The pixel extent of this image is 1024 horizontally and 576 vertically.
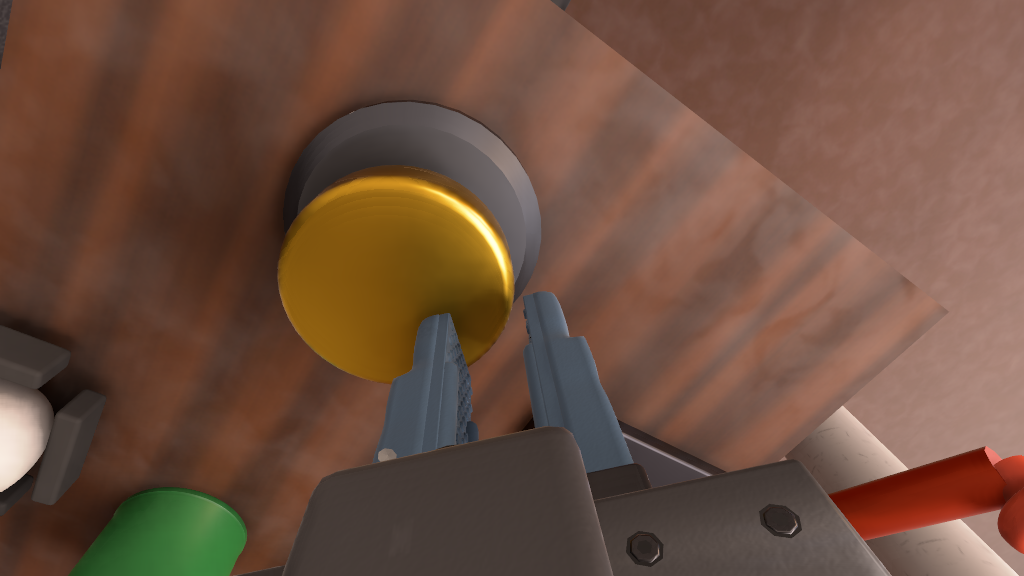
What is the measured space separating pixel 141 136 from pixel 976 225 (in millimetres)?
1609

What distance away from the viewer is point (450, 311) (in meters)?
0.151

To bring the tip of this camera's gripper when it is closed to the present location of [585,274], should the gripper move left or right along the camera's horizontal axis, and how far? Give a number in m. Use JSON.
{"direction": "right", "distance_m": 0.039}

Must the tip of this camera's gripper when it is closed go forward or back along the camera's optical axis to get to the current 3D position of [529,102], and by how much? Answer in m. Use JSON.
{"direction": "forward", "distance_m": 0.024}

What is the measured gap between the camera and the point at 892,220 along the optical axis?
3.708ft

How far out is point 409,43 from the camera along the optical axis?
16.9 cm

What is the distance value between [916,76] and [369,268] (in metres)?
1.297

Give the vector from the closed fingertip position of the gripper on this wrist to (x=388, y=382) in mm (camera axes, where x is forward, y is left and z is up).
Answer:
(5, 37, -16)

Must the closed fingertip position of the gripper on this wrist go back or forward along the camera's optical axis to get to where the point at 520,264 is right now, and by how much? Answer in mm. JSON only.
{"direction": "forward", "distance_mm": 39}

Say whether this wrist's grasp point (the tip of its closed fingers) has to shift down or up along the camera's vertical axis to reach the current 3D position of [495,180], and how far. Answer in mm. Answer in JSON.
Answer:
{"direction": "up", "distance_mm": 58}

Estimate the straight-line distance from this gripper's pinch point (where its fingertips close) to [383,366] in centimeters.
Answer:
3.9

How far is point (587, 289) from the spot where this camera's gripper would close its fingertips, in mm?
76

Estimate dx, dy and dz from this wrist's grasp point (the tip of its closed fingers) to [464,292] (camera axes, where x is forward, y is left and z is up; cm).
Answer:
(-0.8, 1.0, 1.5)

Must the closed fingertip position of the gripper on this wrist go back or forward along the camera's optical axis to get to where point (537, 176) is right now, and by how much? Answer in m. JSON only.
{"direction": "forward", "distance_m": 0.037}

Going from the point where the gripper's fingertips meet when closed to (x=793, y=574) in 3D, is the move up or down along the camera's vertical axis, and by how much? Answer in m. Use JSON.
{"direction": "down", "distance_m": 0.017}

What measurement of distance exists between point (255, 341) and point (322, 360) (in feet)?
0.101

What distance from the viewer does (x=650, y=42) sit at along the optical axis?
3.013 ft

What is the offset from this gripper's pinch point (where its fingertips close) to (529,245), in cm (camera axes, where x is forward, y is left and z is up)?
(3.7, -1.3, 3.4)

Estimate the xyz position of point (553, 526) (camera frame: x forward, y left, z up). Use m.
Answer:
(0.043, -0.004, -0.022)

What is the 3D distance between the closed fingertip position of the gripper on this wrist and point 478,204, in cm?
4.5
